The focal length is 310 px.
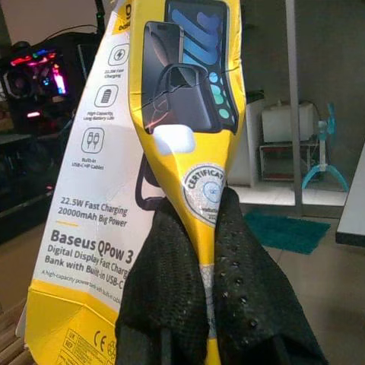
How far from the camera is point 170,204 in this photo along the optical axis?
0.276 feet

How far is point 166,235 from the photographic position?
7.3cm

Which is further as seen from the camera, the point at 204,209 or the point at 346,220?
the point at 346,220

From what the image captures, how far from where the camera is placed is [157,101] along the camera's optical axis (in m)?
0.086

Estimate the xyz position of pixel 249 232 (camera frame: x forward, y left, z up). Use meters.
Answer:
(0.074, -0.016, -0.012)

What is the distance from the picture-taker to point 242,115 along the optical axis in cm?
8.9

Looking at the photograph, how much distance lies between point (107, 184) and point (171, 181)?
2.64 inches

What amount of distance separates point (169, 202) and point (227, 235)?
0.82 inches

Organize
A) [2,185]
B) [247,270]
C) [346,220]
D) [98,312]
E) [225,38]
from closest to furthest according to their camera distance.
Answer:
[247,270], [225,38], [98,312], [346,220], [2,185]

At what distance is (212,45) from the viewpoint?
3.71 inches

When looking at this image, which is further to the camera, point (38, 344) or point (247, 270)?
point (38, 344)

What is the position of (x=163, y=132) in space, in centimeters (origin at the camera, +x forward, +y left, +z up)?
(8.0, 0.5, 1.3)

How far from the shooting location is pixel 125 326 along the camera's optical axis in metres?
0.060

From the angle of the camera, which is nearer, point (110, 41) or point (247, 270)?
point (247, 270)

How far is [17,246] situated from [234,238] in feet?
2.835

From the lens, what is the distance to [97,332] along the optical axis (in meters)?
0.126

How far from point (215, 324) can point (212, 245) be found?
1.6cm

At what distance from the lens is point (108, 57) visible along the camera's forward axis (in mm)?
146

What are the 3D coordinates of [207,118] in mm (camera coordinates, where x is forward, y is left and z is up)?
(83, -7, 17)

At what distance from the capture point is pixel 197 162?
0.075 metres

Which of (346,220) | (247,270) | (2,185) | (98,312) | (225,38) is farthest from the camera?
(2,185)

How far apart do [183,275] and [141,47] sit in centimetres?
6.8
